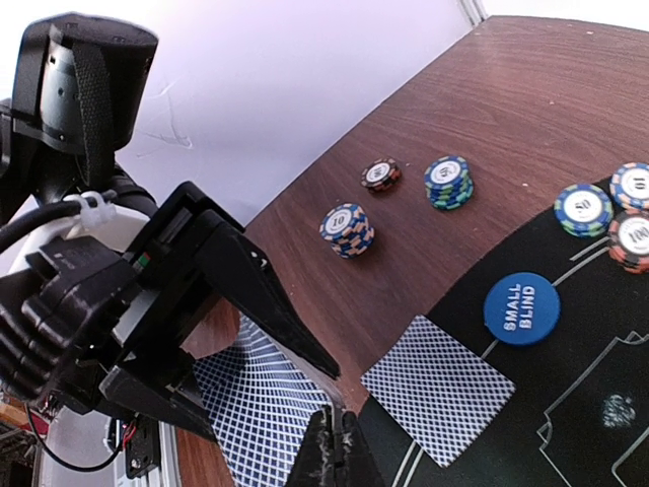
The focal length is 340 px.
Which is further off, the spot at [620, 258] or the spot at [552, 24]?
spot at [552, 24]

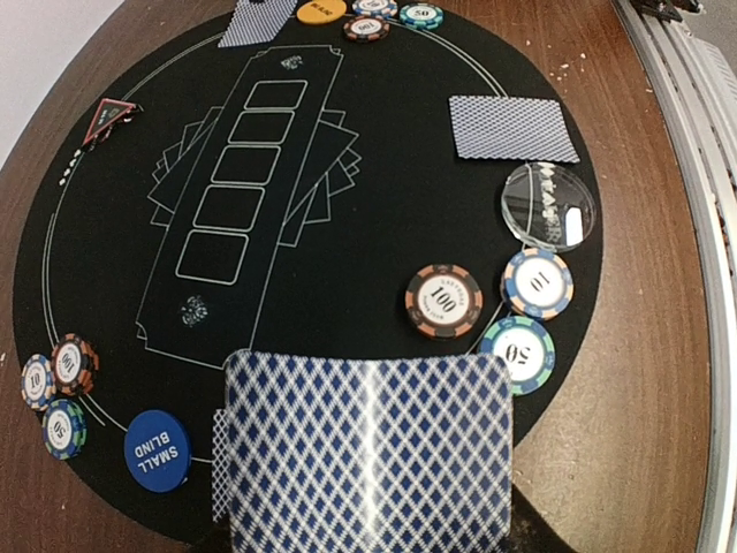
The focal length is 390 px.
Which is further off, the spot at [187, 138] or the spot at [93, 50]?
spot at [93, 50]

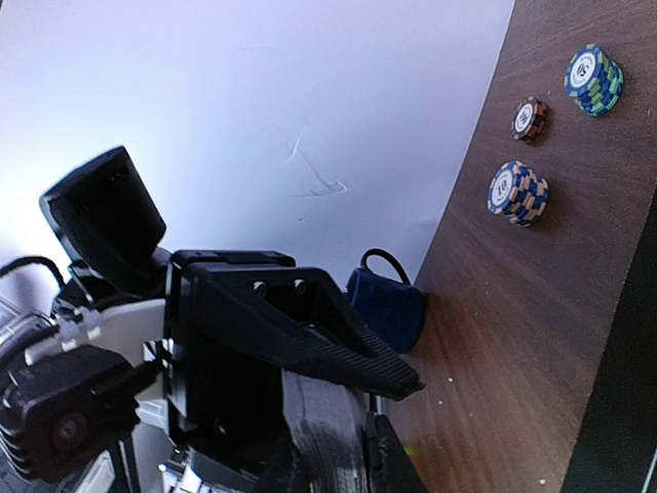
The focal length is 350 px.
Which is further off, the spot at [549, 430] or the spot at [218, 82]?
spot at [218, 82]

